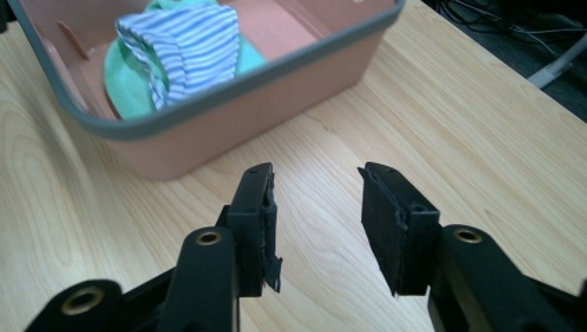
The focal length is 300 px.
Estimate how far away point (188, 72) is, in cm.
26.0
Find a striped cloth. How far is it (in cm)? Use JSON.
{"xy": [182, 40], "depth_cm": 27.1}
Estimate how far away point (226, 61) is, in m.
0.268
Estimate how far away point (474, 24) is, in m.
1.485
